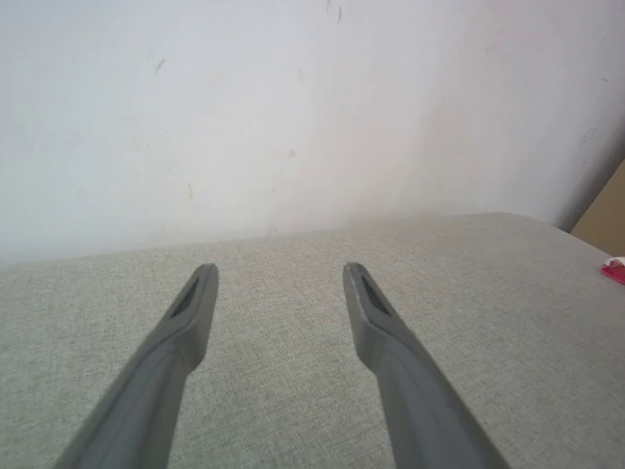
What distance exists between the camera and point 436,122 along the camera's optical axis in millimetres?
487

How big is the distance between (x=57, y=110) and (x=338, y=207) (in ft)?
1.163

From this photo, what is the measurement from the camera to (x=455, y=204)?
2.067 feet

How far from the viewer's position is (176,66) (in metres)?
0.285

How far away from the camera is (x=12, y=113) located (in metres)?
0.242

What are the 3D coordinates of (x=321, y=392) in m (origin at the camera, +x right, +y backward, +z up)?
(0.004, -0.166, -0.081)

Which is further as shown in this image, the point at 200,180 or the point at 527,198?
the point at 527,198

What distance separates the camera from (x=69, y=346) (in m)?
0.164

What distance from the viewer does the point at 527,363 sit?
211 mm

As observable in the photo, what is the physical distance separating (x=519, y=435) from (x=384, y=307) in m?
0.147

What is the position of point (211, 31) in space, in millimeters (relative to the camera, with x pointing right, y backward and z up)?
(-94, -284, 188)

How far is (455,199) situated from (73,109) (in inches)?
23.65

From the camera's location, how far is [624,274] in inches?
13.68

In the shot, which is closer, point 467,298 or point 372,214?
point 467,298

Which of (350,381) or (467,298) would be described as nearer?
(350,381)

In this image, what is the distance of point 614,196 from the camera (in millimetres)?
810

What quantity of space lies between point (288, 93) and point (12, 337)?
0.318m

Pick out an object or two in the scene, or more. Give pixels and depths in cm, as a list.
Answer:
- white wall [204,98]: 31.2 cm
